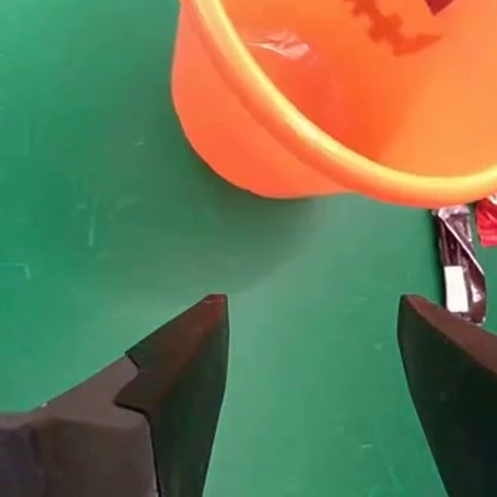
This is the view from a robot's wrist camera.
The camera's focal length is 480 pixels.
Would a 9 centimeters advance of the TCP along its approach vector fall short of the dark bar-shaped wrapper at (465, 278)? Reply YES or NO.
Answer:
YES.
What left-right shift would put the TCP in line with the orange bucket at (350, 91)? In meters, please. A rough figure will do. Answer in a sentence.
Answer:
The side offset from the fingertips to the orange bucket at (350, 91) works out to 0.03 meters to the right.
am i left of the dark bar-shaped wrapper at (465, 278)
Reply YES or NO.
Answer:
YES.
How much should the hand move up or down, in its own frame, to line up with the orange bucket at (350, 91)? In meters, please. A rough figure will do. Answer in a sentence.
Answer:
The gripper's vertical error to the orange bucket at (350, 91), expressed in its own frame, is 0.04 meters up.
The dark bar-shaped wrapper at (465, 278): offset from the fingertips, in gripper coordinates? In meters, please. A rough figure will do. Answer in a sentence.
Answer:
Measured from the fingertips in the gripper's own frame, the dark bar-shaped wrapper at (465, 278) lies 0.11 meters to the right, 0.08 meters down and 0.19 meters forward.
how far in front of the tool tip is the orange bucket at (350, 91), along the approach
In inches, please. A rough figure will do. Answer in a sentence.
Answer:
The along-axis distance from the fingertips to the orange bucket at (350, 91) works out to 8 inches.
